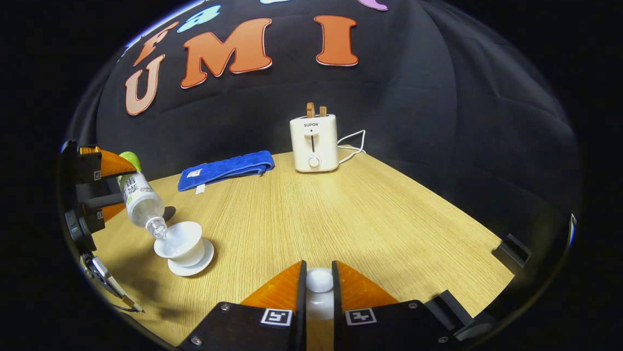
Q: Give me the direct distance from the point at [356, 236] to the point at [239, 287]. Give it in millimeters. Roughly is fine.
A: around 188 millimeters
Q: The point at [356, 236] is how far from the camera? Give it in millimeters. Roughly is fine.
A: around 248 millimeters
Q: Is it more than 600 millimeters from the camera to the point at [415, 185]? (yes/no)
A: no
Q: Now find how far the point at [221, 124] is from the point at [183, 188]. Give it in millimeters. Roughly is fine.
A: around 328 millimeters
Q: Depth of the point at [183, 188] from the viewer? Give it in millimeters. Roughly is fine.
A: around 495 millimeters
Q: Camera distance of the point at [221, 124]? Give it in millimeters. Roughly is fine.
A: around 635 millimeters
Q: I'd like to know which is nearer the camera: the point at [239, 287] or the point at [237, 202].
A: the point at [239, 287]
